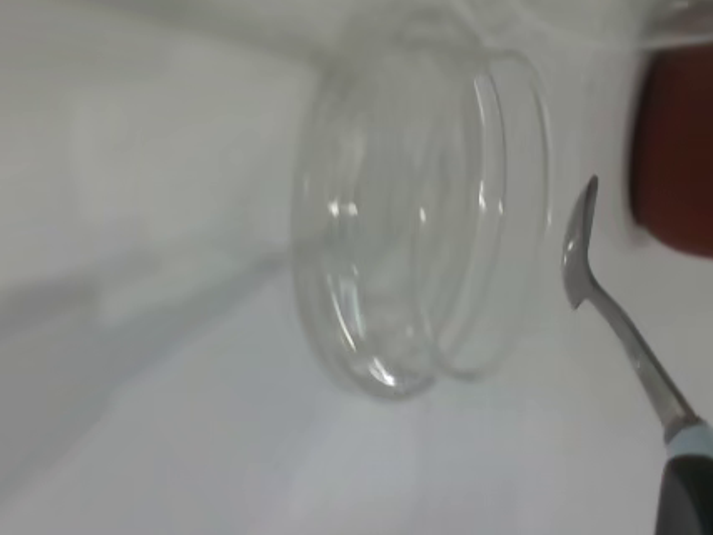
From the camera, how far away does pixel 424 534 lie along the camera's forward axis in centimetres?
28.7

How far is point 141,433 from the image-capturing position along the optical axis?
178 mm

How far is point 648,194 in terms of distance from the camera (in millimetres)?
401

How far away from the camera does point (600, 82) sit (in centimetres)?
35.6

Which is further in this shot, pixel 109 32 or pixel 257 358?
pixel 257 358

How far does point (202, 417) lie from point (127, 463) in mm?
20

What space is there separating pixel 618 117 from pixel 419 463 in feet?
0.558

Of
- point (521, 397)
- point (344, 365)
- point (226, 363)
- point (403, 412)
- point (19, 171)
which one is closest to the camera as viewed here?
point (19, 171)

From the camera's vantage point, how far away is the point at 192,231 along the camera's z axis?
18.3cm

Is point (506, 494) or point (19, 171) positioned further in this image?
point (506, 494)

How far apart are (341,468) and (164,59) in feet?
0.365

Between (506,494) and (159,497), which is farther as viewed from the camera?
(506,494)

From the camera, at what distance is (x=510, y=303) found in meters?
0.317

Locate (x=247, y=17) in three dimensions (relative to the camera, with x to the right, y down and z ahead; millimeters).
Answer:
(-20, -45, 188)

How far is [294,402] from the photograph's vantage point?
0.219 metres

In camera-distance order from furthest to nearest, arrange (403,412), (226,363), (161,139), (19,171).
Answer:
(403,412)
(226,363)
(161,139)
(19,171)

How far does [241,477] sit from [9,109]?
3.61 inches

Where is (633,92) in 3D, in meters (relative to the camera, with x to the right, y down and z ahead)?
(0.105, -0.066, 0.389)

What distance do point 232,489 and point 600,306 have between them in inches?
8.96

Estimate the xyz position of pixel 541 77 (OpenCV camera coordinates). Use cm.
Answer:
(5.6, -5.7, 31.1)

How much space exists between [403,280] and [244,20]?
3.42 inches

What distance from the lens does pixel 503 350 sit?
317mm

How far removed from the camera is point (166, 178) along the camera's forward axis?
0.574 feet
